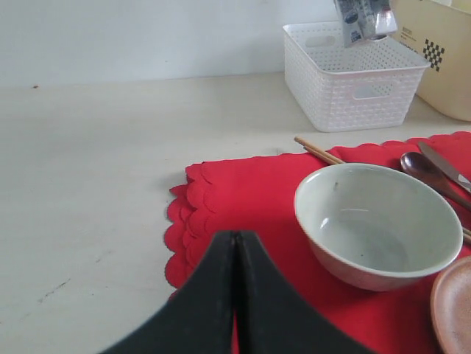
- the red cloth at column 243, row 192 approach-axis distance ahead of gripper (cm): 25.4
- the red cloth at column 243, row 192 sideways distance from gripper (cm; use signs: + is right): 0.8
